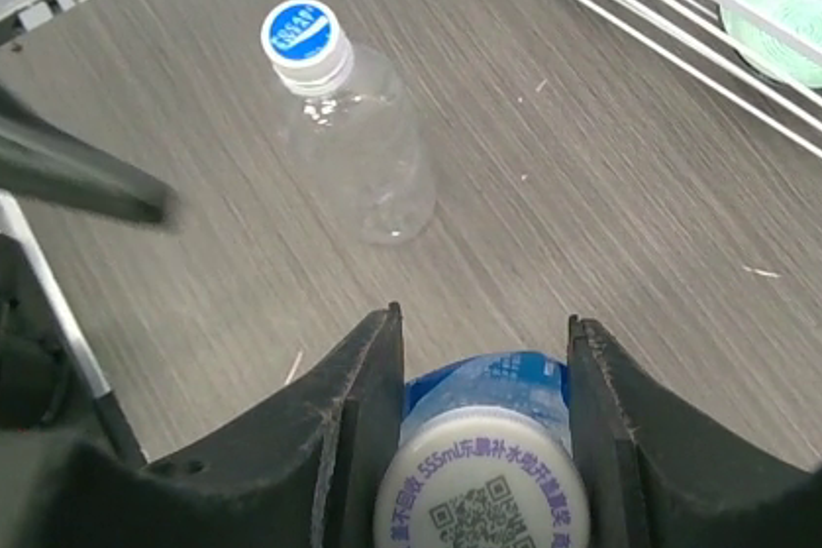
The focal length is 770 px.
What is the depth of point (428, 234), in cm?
49.0
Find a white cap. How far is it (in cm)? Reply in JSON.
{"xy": [481, 513], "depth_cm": 10.1}
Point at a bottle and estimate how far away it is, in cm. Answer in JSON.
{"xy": [354, 136], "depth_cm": 33.6}
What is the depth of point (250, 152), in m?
0.510
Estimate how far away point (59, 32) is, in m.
0.542
